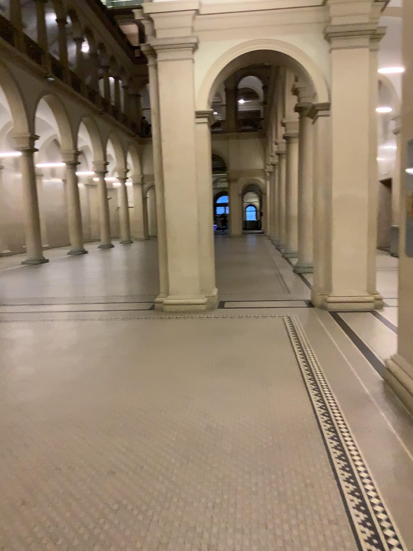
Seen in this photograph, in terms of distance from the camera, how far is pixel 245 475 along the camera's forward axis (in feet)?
8.92

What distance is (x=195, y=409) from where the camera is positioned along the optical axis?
3656 mm

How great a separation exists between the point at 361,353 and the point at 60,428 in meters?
3.10

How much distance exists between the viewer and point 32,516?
2385 mm

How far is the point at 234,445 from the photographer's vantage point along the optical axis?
10.1 feet

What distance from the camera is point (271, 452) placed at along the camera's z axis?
297cm

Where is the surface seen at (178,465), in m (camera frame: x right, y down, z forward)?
(-0.17, 1.22, 2.85)

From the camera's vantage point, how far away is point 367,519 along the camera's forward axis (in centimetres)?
230

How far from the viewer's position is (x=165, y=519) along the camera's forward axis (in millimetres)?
2355

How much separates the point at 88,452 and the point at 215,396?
1226 millimetres

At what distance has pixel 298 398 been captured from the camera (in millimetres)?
3803

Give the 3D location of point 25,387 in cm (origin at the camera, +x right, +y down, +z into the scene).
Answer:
(-166, 109, 422)

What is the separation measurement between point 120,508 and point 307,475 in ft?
3.58

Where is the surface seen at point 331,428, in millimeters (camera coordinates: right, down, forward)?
(899, 1136, 3271)

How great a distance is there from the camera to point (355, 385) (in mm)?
4055
